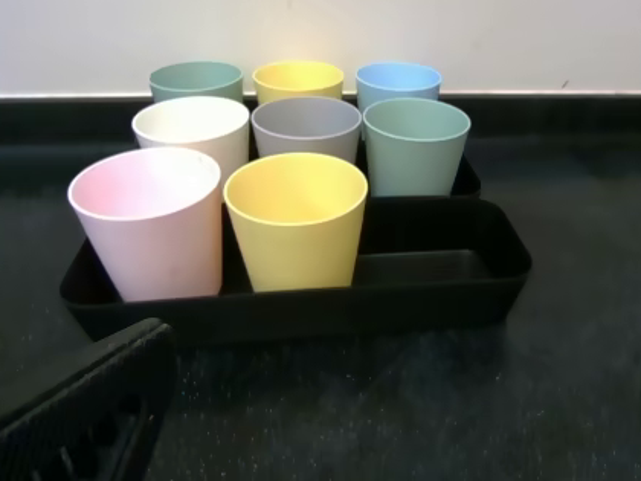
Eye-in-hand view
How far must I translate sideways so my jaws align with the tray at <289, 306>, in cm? 6.0 left
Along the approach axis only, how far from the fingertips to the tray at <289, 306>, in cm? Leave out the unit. 13.9
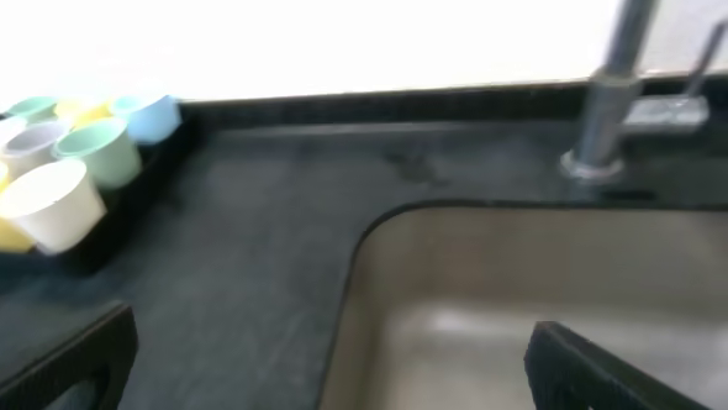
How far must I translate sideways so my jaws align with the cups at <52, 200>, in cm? 24.9 left
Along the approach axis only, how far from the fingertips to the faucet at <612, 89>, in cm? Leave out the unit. 26.7
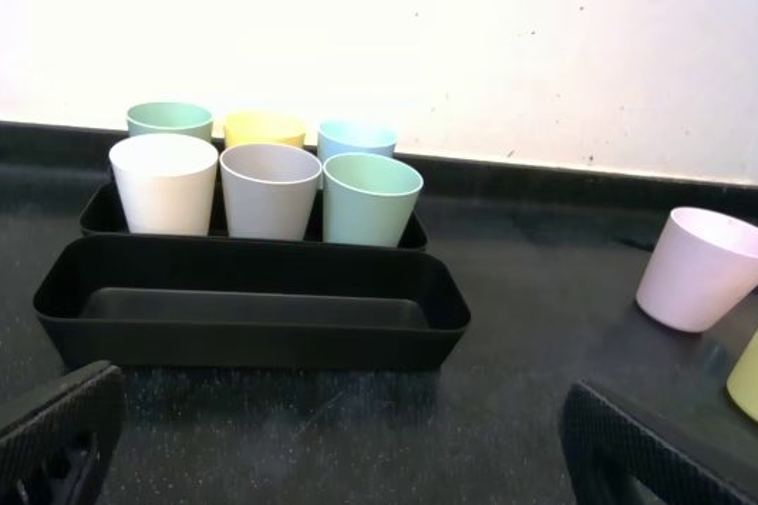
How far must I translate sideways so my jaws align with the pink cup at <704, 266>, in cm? 27.2 right
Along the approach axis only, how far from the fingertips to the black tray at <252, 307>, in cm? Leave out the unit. 20.7
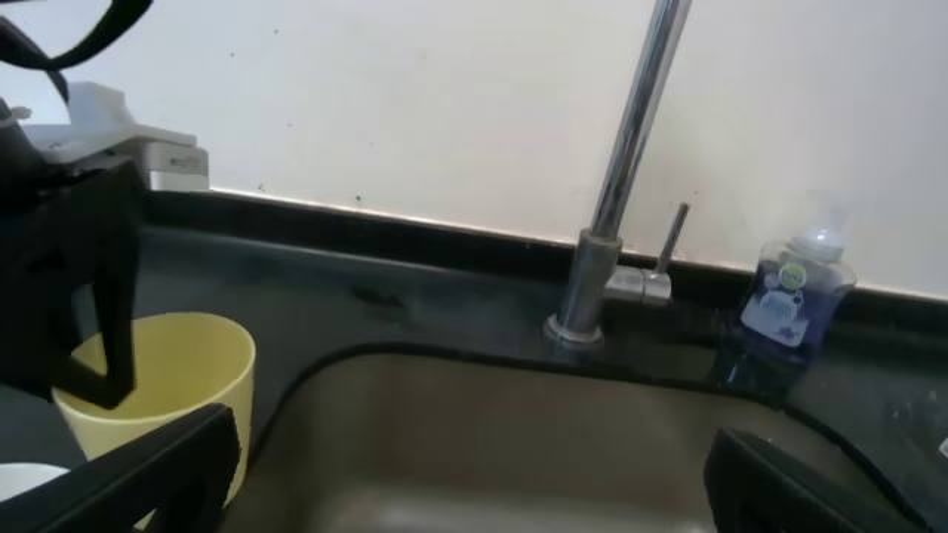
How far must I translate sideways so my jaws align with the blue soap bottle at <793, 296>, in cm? 28.4 right
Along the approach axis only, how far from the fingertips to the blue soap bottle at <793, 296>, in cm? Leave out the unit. 30.8
